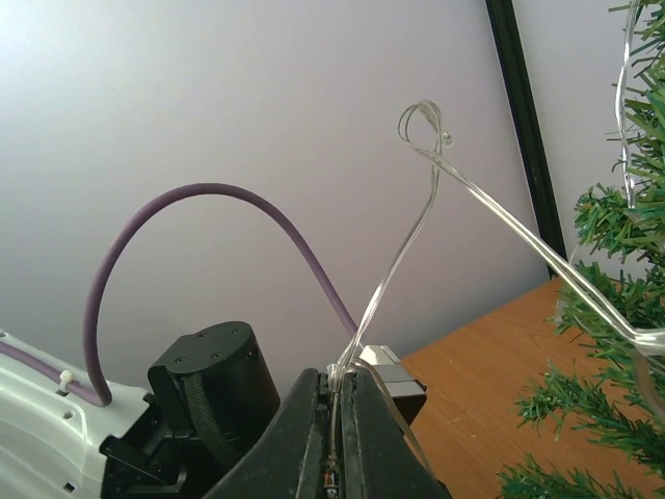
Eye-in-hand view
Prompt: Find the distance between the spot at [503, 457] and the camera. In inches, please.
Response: ~18.3 inches

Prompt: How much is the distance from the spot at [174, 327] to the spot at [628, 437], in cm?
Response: ~59.0 centimeters

